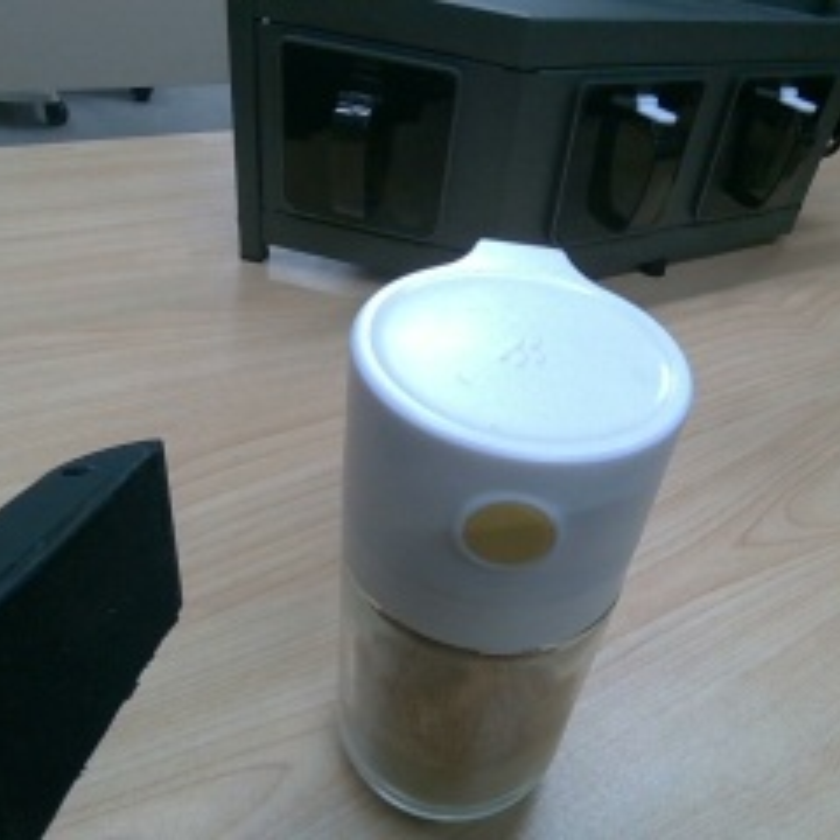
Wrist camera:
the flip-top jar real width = 7.0 cm
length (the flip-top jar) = 16.7 cm
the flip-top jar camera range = 15.7 cm
